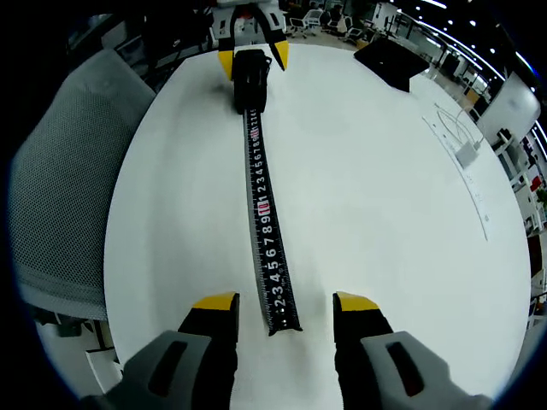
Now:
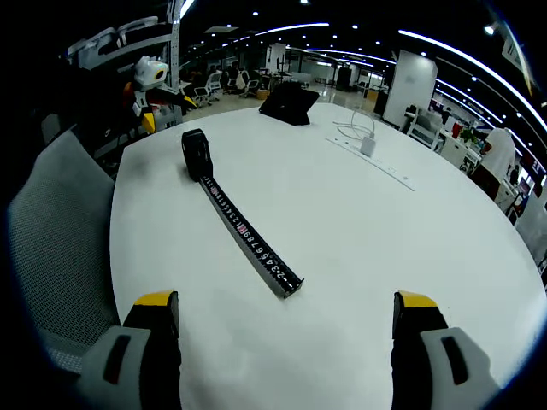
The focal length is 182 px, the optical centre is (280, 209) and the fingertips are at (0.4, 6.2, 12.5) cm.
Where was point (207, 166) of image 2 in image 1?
[258, 97]
